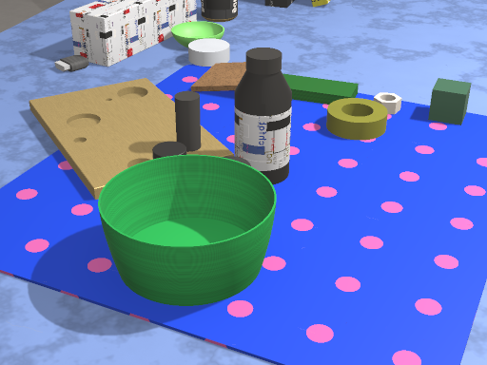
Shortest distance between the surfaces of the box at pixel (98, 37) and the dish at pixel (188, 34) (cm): 0.9
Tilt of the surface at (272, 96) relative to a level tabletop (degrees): 62
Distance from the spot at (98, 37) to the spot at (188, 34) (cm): 14.8
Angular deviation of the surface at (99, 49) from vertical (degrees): 0
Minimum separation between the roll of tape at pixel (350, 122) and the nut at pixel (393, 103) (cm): 1.3
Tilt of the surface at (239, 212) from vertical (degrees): 12
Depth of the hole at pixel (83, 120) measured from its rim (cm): 0.5
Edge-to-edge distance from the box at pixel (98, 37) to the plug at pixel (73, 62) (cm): 0.6
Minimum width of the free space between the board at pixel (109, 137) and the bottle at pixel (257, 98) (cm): 0.5
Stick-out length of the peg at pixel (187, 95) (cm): 5.1
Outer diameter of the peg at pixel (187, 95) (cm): 2.3
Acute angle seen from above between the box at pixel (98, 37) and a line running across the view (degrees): 58
